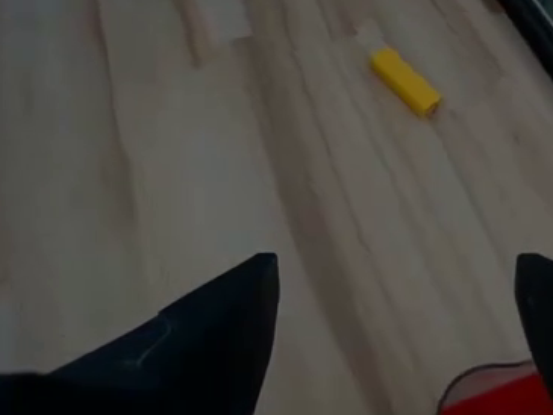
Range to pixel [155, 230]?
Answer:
That's 15.6 in.
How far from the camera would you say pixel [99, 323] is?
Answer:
Roughly 14.6 in from the viewpoint.
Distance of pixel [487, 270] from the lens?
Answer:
Approximately 14.0 in.
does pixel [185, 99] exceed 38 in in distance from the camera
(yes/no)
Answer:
No
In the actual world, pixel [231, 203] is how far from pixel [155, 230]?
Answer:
approx 2.4 in
